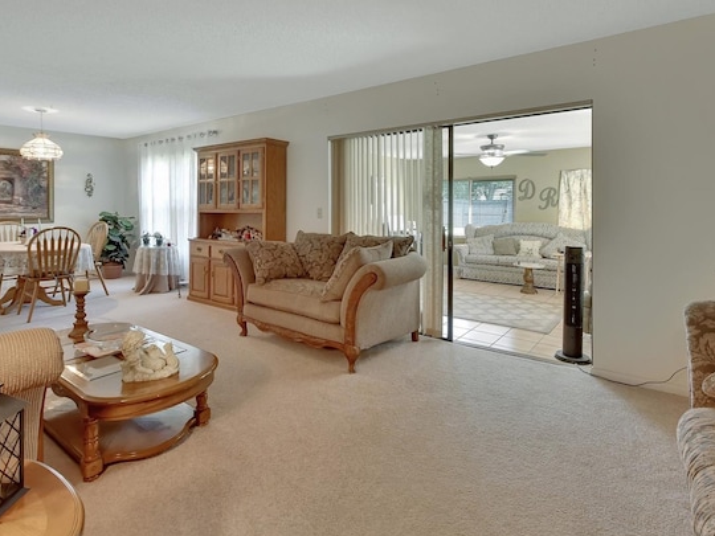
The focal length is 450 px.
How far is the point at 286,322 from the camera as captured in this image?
3.67 metres

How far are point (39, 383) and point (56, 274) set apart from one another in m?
4.35

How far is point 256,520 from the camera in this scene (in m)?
1.66

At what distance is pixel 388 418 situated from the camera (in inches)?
99.6

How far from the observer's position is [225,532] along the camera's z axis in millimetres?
1591

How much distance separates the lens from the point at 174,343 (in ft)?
8.74

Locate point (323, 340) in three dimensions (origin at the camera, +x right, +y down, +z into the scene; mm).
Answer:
(-262, 559, 3421)

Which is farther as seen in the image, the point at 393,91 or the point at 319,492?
the point at 393,91

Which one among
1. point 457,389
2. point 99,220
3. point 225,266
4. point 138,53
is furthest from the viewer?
point 99,220

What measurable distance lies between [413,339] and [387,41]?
243 centimetres

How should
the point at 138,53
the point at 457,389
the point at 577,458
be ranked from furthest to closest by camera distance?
the point at 138,53, the point at 457,389, the point at 577,458

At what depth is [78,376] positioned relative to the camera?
2094mm

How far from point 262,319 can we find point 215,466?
1.95m

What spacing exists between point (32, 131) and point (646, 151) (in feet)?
25.7

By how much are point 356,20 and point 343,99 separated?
1730 millimetres

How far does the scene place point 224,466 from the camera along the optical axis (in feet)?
6.59

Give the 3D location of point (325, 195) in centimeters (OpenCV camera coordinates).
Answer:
(-36, -79, 490)

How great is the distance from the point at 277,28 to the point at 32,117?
478 cm

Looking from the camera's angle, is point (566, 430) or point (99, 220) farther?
point (99, 220)

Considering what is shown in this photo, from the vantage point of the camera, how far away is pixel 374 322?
3.43 meters

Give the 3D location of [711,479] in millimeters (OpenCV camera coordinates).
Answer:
(932, 559, 1218)

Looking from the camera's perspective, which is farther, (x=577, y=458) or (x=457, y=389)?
(x=457, y=389)

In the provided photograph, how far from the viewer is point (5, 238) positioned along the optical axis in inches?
233
